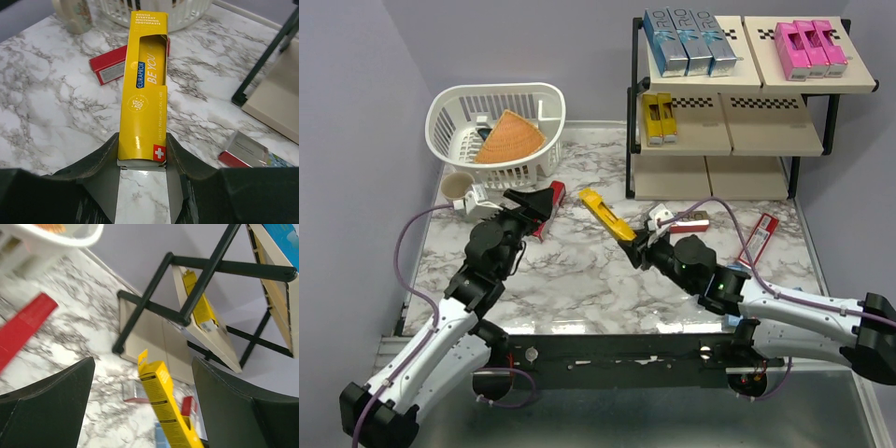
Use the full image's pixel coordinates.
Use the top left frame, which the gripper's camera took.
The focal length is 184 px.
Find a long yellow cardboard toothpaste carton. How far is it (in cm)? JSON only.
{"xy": [142, 89], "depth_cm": 14.6}
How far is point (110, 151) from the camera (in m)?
0.104
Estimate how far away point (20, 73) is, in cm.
45.0
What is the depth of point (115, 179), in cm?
11.2
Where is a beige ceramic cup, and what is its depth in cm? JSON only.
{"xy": [72, 13], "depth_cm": 45.5}
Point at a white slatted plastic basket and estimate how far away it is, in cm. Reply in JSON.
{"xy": [181, 15], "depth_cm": 46.9}
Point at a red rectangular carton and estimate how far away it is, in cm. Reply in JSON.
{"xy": [109, 70], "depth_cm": 40.1}
